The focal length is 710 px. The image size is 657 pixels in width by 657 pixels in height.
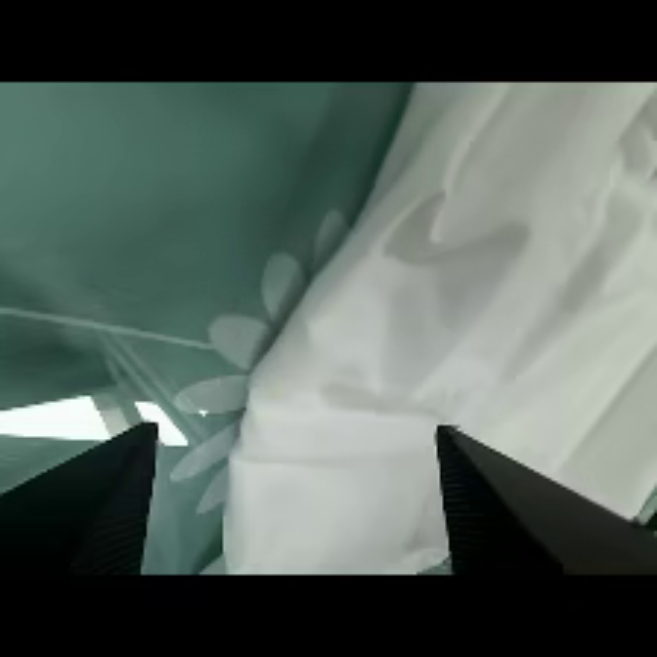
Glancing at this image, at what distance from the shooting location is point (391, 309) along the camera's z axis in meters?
0.24

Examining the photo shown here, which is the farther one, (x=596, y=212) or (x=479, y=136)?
(x=596, y=212)

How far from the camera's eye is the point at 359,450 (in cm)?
28.4

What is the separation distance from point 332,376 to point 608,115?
0.15 metres

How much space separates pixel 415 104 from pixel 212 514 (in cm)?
15.0

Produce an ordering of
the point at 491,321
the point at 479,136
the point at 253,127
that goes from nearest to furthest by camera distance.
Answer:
the point at 253,127, the point at 479,136, the point at 491,321

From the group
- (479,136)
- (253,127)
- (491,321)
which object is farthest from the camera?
(491,321)

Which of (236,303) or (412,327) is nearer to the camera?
(236,303)

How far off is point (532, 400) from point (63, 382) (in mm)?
280

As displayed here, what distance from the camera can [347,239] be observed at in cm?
21.2

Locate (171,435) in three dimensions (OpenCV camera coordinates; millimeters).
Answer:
(-40, 28, 208)

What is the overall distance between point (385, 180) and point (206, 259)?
0.06m

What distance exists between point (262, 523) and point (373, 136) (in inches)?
5.89

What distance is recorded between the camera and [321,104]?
177 millimetres

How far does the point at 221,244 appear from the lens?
0.18m

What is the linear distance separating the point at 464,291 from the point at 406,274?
4.3 cm

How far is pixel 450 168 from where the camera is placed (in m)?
0.23

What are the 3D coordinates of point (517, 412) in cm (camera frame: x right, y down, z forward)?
(11.3, 3.9, 37.8)

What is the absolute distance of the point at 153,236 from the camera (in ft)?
0.54

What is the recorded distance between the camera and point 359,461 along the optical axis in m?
0.29

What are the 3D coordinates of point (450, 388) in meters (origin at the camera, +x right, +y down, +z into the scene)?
(0.062, 0.021, 0.304)

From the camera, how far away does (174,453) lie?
0.21 m
